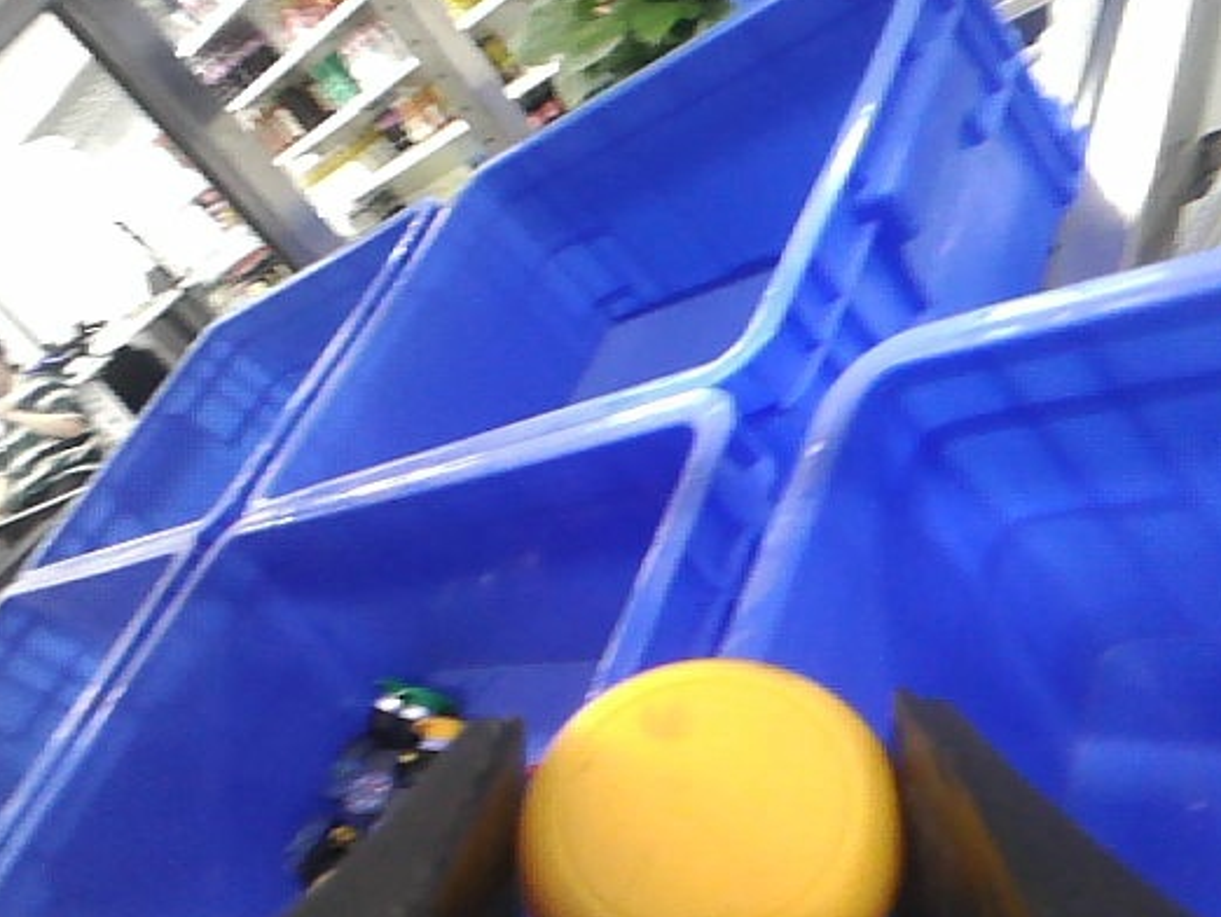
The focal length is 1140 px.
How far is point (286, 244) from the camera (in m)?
1.22
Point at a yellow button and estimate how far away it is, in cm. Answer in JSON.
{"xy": [712, 833], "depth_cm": 9.7}
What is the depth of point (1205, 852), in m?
0.35
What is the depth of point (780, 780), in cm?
10.1
